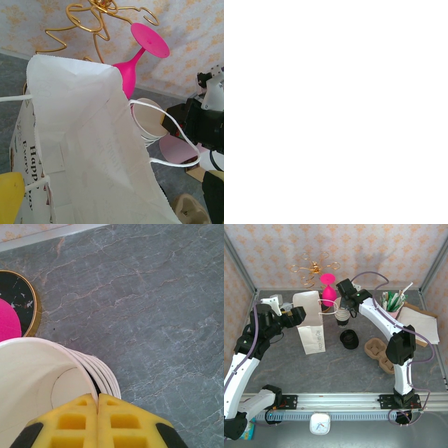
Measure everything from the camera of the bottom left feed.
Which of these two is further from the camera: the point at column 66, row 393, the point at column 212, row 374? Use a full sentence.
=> Out of the point at column 66, row 393 and the point at column 212, row 374, the one further from the camera is the point at column 212, row 374.
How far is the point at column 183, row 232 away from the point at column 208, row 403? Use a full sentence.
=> The point at column 183, row 232 and the point at column 208, row 403 sit about 277 millimeters from each other.
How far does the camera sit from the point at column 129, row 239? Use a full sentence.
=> The point at column 129, row 239 lies at roughly 326 millimeters from the camera.
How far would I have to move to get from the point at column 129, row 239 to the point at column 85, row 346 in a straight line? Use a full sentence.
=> The distance of the point at column 129, row 239 from the point at column 85, row 346 is about 206 millimeters.
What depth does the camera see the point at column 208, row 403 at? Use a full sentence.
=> From the viewpoint of this photo, the point at column 208, row 403 is 263 millimeters away.
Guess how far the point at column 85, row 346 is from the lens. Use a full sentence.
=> The point at column 85, row 346 sits 291 millimeters from the camera.
